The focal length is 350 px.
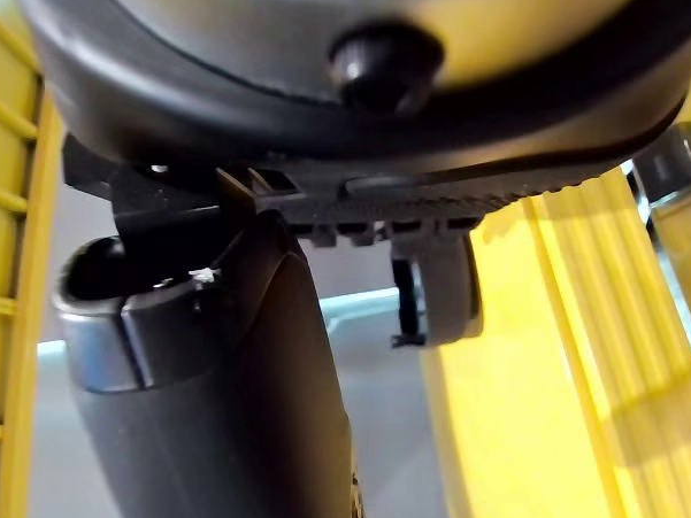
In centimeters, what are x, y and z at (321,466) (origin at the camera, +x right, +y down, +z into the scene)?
(-0.5, 4.3, 7.1)

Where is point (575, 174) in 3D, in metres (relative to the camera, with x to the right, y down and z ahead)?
(0.044, -0.016, 0.067)

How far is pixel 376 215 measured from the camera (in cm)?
8.3

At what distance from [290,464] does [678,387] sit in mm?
131

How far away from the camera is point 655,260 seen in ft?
0.392

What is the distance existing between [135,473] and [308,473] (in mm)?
30

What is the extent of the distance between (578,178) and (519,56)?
0.031 meters

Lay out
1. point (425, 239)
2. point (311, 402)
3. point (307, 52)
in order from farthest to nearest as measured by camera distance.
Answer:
point (425, 239), point (311, 402), point (307, 52)

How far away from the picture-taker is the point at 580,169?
0.216ft

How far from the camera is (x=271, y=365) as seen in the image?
0.062 m

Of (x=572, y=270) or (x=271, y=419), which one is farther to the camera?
(x=572, y=270)

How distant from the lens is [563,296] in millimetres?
122

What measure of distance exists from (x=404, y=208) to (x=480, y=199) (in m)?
0.016

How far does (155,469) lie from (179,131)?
0.053m

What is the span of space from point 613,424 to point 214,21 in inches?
5.94

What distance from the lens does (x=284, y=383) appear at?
0.210 feet

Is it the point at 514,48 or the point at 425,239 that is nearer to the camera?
the point at 514,48

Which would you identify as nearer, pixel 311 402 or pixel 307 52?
pixel 307 52

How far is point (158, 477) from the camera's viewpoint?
5.4 cm

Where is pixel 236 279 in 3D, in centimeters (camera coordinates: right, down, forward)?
(-1.8, 0.3, 5.6)

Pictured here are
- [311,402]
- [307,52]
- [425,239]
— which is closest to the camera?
[307,52]

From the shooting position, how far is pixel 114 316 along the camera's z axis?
0.049 metres

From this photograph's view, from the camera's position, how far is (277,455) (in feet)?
0.201
